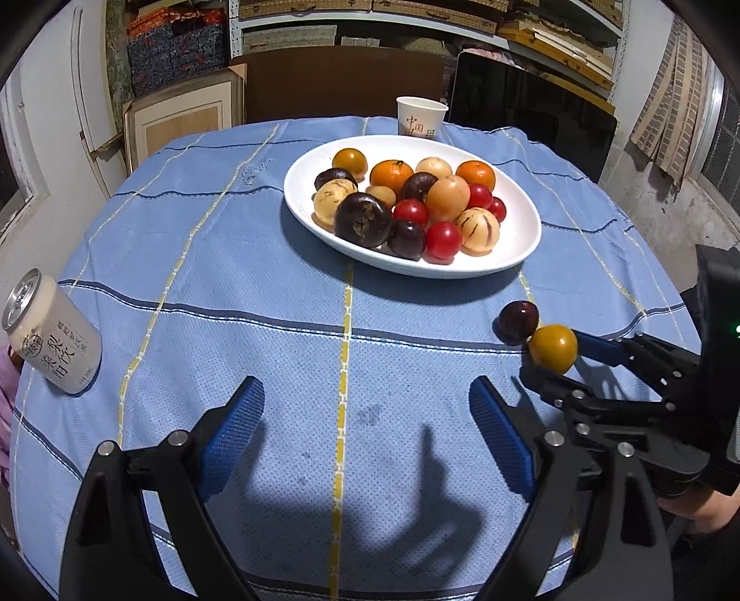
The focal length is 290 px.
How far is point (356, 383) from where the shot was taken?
168mm

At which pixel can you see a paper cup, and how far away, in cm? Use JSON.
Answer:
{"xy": [421, 117], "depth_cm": 31.2}

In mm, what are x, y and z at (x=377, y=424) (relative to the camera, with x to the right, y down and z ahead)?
(7, 69, 154)

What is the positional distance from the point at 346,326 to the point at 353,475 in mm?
97

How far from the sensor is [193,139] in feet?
1.345

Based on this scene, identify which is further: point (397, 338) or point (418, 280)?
point (418, 280)

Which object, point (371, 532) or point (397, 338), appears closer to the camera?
point (371, 532)

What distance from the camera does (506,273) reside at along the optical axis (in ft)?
0.777

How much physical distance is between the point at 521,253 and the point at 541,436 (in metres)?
0.175

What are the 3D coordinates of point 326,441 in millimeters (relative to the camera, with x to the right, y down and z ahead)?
(-22, 77, 146)

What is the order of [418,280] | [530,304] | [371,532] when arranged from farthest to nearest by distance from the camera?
1. [418,280]
2. [530,304]
3. [371,532]

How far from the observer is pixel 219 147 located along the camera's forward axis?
1.258 ft

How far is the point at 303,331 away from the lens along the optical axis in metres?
0.188

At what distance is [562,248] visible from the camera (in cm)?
27.4

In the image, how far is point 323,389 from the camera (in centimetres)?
16.5

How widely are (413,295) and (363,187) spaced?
15.0 centimetres

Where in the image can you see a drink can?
(51, 331)

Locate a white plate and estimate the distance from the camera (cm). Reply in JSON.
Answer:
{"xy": [518, 257], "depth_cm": 19.5}

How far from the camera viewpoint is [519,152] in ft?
1.356

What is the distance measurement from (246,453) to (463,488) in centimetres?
12.6

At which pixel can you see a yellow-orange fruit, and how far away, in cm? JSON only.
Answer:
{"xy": [553, 348], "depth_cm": 15.7}

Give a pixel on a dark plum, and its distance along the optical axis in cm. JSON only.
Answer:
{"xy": [518, 321], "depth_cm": 17.7}
